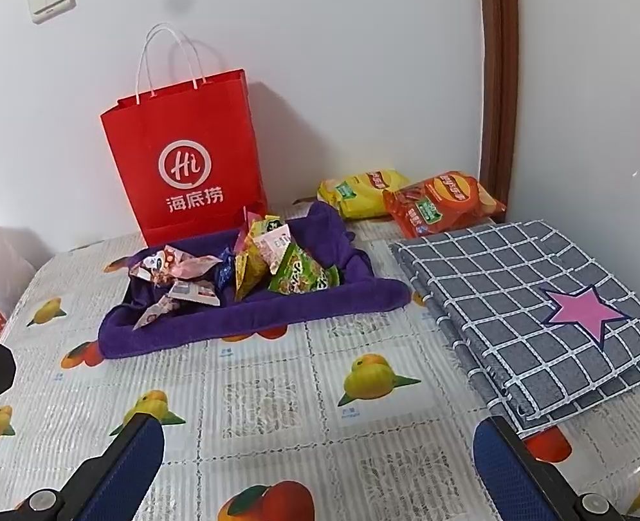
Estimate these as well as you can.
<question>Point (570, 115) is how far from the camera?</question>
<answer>The camera is 0.536 m from point (570, 115).</answer>
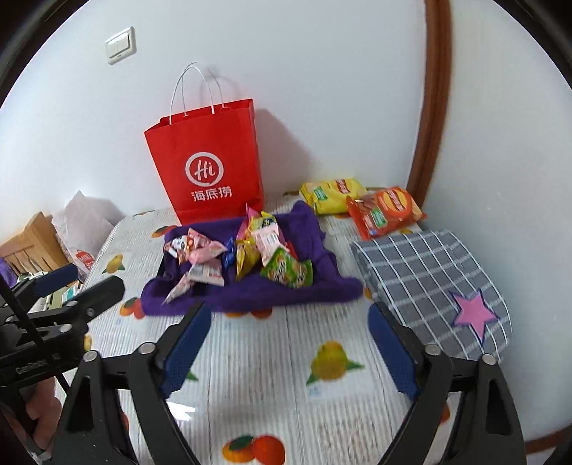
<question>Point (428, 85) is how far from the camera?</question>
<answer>The camera is 0.413 m from point (428, 85).</answer>
